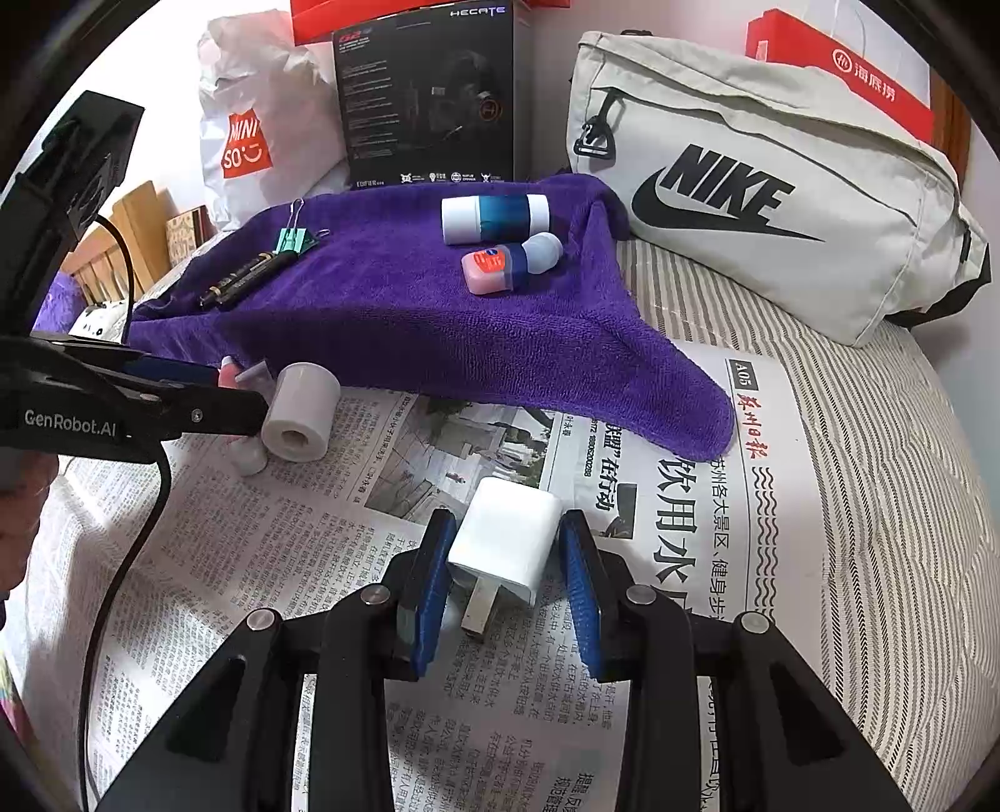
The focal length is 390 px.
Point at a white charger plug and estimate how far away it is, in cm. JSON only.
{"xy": [505, 538], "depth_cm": 10.1}
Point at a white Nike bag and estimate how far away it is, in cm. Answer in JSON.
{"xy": [768, 200], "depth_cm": 18.0}
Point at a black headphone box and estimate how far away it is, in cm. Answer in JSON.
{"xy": [432, 100], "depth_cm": 29.3}
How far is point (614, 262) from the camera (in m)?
0.176
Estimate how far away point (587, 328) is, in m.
0.136
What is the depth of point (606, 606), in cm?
7.2
